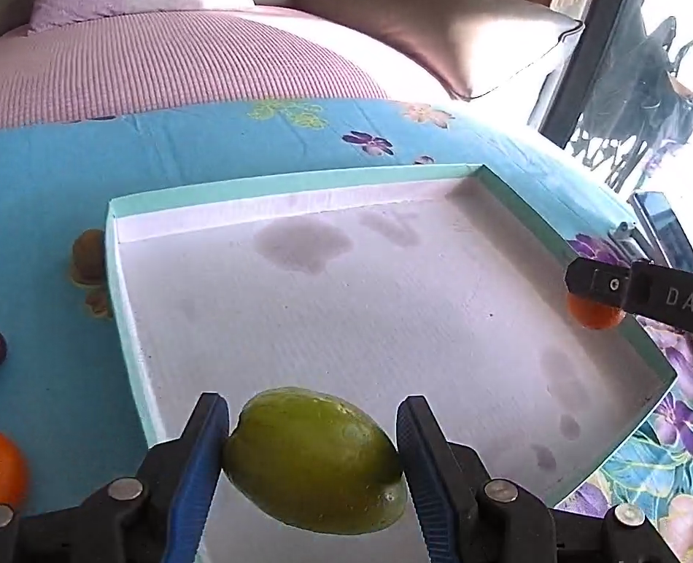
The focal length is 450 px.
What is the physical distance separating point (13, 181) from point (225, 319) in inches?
8.09

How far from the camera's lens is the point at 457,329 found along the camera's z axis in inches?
9.90

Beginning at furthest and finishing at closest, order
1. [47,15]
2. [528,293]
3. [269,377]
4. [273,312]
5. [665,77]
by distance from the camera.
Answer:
[665,77] > [47,15] > [528,293] > [273,312] > [269,377]

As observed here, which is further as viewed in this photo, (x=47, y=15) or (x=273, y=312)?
(x=47, y=15)

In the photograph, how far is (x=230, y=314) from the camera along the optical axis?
0.219 metres

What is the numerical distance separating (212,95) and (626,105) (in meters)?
1.270

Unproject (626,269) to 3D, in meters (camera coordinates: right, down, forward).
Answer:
(0.125, -0.006, 0.171)

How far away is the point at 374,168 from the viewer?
0.995 ft

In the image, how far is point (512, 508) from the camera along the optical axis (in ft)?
0.237

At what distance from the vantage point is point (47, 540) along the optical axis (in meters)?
0.059

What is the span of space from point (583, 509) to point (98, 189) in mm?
353

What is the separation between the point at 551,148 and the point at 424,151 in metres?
0.226

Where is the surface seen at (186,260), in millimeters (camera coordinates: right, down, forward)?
(-89, -12, 237)

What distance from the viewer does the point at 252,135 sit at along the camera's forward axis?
361mm

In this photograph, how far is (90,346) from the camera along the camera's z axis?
0.187 m

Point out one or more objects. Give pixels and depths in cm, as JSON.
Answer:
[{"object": "orange", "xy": [596, 313], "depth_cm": 20.0}, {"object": "green mango", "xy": [314, 461], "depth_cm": 9.7}, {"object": "white tray", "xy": [373, 313], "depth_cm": 24.5}]

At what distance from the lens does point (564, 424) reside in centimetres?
22.1

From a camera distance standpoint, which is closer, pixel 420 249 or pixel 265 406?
pixel 265 406
